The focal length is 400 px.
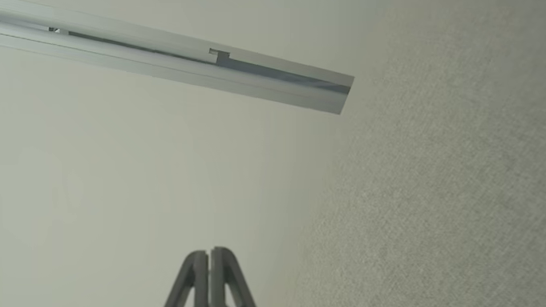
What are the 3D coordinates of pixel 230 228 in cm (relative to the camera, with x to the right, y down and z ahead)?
(-9.2, 16.1, 83.9)

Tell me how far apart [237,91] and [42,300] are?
0.684 m

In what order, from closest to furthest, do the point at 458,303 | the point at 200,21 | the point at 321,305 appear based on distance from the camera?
the point at 458,303
the point at 321,305
the point at 200,21

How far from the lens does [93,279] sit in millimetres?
846

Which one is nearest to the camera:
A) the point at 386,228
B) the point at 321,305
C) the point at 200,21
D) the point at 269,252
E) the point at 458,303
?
the point at 458,303

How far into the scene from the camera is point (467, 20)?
0.262m

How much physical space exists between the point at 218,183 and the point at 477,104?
0.613m

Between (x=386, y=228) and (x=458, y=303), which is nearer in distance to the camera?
(x=458, y=303)

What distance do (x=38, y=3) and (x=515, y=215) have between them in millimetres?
728

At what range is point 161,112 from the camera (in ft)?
2.408

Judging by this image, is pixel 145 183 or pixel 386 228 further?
pixel 145 183

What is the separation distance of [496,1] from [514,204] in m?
0.114

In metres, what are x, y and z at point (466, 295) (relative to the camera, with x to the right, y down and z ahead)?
(0.093, 0.069, 0.198)

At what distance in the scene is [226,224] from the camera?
835 mm

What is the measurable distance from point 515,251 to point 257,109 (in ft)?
1.971

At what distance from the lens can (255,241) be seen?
858mm

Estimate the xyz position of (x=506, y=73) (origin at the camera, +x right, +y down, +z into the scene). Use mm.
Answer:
(111, -37, 219)

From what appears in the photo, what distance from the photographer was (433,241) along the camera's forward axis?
0.231 m

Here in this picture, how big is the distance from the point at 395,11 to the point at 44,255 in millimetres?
827

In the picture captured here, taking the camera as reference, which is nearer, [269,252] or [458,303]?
[458,303]

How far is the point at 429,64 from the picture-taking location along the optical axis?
290 millimetres

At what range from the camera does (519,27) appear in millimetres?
219

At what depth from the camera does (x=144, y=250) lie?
83.4 centimetres
